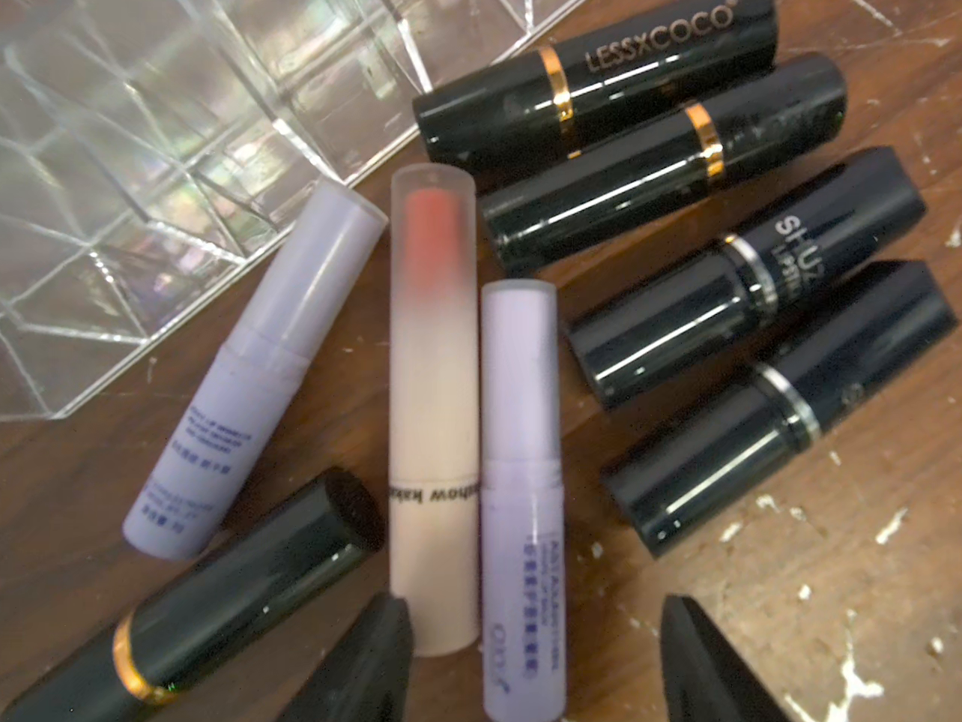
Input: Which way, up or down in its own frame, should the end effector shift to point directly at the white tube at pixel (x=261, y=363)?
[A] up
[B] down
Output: A
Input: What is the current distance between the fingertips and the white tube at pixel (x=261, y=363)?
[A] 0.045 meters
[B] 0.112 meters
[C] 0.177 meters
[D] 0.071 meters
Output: D
